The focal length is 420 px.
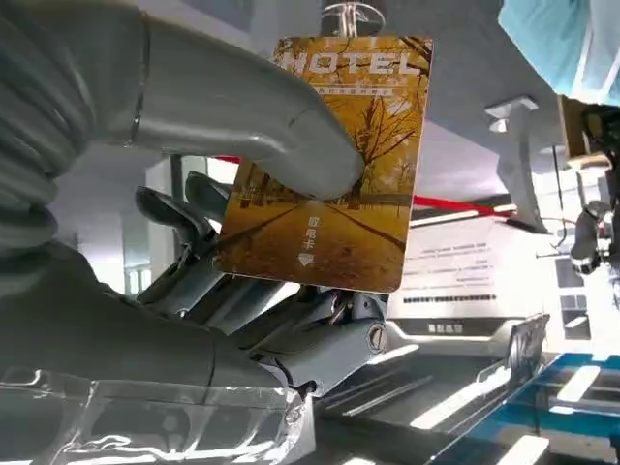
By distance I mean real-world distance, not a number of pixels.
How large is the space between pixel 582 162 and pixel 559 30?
1734mm

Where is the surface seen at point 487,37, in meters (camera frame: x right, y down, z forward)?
(0.978, -1.074, 2.215)

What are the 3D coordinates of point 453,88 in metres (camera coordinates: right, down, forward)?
(0.995, -0.992, 2.807)

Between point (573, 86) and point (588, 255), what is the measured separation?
1.350 meters

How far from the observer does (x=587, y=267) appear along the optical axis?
1.625 m

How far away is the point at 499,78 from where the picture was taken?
2693 mm

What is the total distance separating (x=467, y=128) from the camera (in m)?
3.562

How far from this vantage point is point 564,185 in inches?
207.68

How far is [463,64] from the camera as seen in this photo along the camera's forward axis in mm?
2490

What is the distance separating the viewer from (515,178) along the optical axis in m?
3.015

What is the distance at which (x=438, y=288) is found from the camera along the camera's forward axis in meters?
7.428

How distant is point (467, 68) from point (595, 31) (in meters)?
2.272

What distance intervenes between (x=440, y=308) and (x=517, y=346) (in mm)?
2969

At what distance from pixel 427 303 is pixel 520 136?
5.005m

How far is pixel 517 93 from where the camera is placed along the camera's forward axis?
9.584ft

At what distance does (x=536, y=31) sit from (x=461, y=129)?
3238 mm

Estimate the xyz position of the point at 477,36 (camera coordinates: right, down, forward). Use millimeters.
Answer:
(916, -1074, 2212)

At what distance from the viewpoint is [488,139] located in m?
3.909
